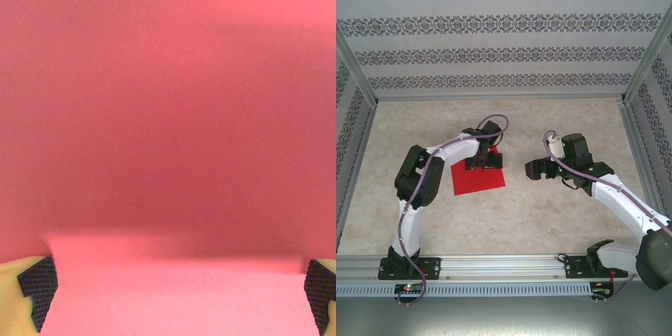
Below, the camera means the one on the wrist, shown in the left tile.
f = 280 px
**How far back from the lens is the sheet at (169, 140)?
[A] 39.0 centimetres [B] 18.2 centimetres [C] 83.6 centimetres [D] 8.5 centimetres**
D

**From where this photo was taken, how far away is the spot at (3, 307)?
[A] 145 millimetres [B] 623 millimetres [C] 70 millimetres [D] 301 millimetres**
C

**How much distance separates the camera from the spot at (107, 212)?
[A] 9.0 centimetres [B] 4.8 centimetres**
A

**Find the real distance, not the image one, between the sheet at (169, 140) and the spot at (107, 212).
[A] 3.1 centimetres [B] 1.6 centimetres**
A

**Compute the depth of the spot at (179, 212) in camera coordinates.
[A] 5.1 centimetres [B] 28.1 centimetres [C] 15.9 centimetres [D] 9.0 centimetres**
D

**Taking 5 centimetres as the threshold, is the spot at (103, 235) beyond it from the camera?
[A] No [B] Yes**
B

